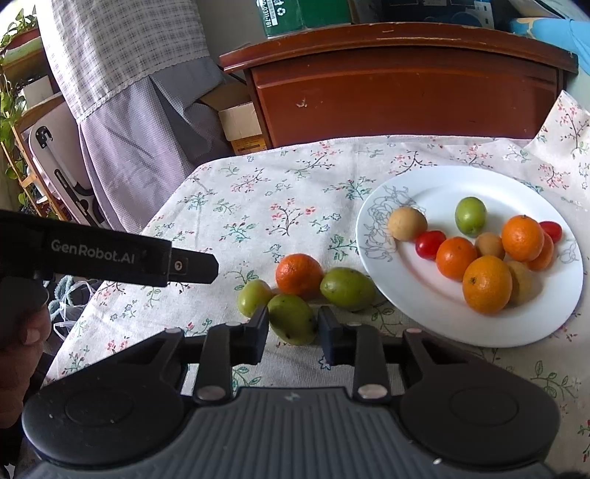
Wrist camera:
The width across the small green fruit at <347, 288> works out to 35mm.
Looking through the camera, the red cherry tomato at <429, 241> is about 178mm away.
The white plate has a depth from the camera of 170mm.
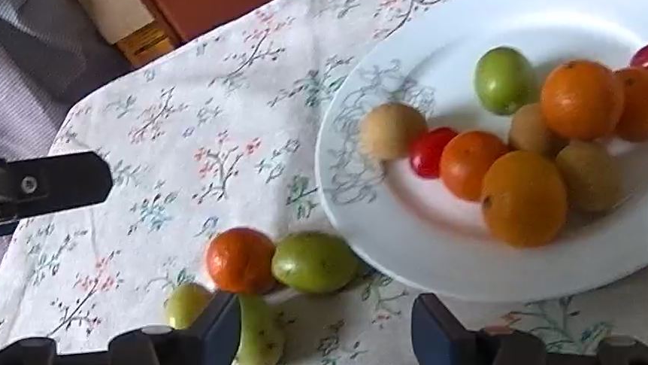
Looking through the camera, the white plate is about 232mm away.
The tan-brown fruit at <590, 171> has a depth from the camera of 186mm.
